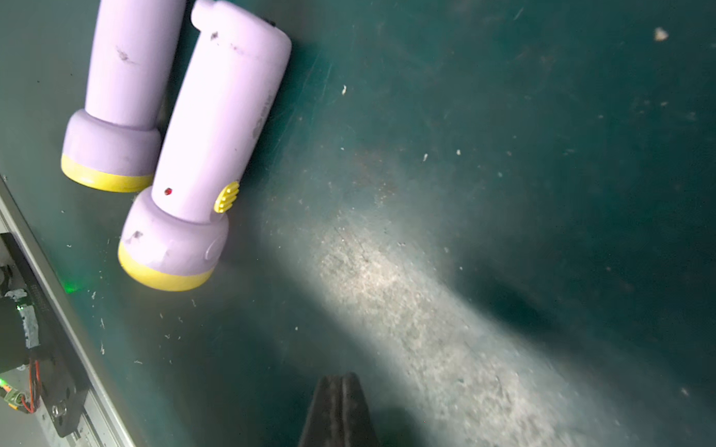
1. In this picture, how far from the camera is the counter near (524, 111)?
Roughly 4.5 in.
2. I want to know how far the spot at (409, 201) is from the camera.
Roughly 5.4 in.
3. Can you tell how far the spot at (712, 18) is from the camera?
Roughly 3.6 in.
